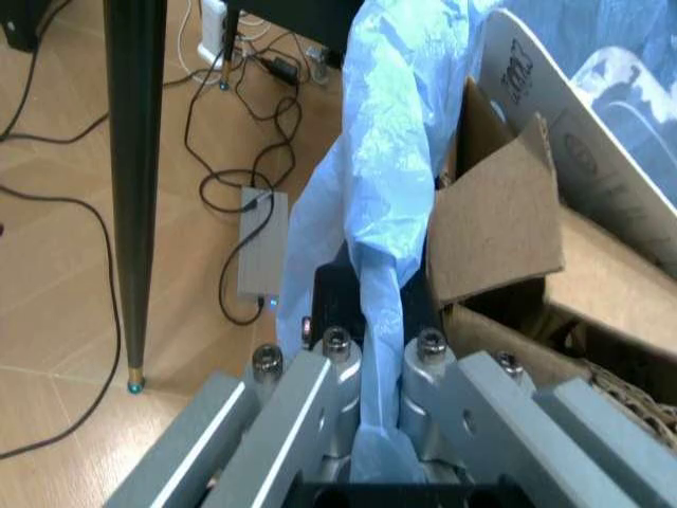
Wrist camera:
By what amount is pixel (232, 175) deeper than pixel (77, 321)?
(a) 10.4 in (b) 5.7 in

(a)

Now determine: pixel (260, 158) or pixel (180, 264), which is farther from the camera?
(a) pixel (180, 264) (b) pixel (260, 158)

(b)

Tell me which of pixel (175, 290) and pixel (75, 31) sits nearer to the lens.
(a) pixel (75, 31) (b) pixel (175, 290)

(b)

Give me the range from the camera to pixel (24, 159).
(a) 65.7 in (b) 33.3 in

(b)

